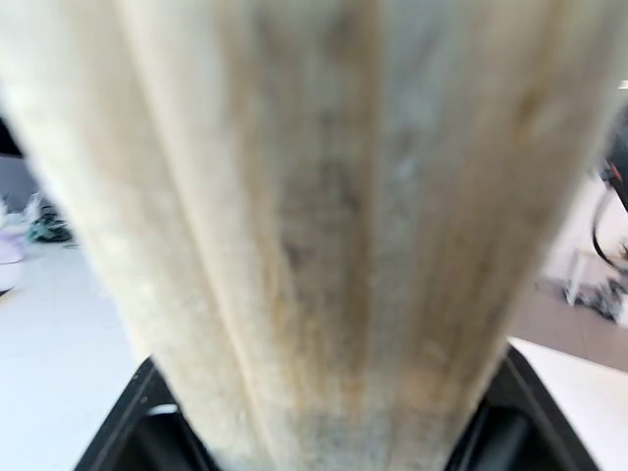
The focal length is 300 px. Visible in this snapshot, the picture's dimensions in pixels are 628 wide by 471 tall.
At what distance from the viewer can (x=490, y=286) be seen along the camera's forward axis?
0.04m

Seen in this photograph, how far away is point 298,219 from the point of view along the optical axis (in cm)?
4.0

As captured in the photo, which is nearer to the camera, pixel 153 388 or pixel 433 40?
pixel 433 40

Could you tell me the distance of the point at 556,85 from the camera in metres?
0.04

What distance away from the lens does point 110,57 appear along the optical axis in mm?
35

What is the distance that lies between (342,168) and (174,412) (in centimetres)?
5.1

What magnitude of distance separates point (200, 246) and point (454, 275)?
3.7 cm

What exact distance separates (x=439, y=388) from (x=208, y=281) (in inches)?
1.64

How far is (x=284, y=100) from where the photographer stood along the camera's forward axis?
0.118 feet

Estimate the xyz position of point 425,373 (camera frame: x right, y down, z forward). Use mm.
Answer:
(17, 20, 50)

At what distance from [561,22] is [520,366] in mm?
52

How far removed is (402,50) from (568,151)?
0.081 feet

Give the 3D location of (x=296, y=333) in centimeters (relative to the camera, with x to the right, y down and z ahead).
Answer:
(-0.4, 1.2, 4.6)

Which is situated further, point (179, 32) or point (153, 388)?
point (153, 388)

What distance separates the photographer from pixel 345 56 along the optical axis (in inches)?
1.35

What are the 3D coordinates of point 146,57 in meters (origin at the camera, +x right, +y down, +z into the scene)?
(-0.021, -0.023, 0.035)

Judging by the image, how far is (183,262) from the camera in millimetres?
44

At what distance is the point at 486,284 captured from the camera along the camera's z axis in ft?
0.14

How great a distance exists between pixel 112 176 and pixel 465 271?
5.0 centimetres

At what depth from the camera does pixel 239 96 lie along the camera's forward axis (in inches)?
1.41
